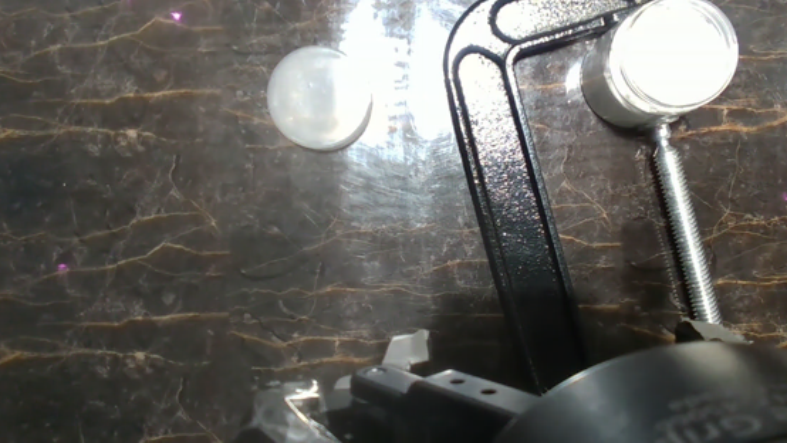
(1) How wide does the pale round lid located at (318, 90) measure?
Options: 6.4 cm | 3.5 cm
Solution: 6.4 cm
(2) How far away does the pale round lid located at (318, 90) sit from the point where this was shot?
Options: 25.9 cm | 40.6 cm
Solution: 40.6 cm
